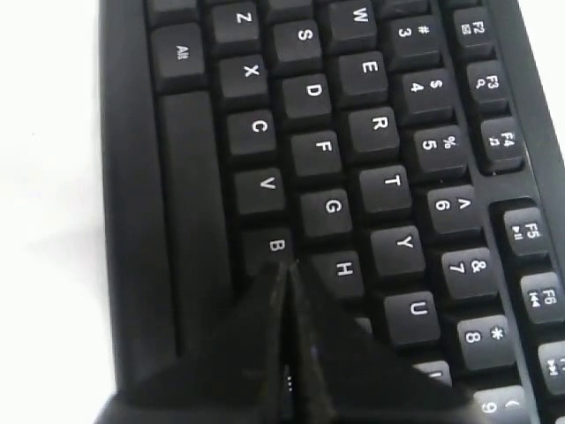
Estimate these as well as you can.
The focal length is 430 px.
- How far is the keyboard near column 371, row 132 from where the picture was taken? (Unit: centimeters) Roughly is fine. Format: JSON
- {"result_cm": 14}
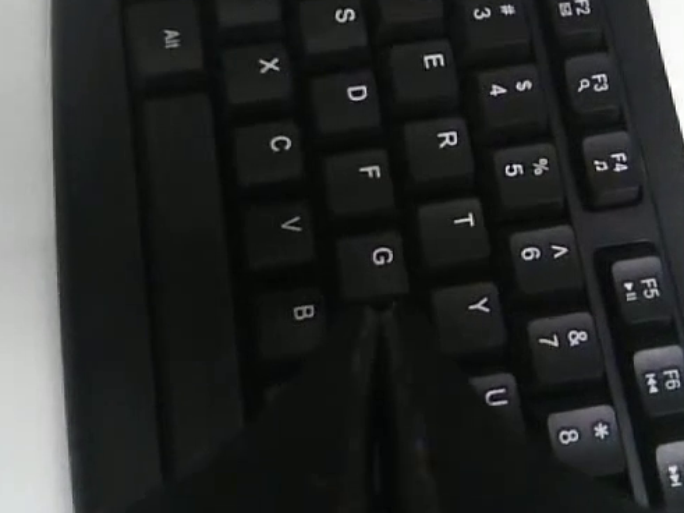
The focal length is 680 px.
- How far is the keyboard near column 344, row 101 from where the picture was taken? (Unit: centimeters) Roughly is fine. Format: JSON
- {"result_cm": 15}
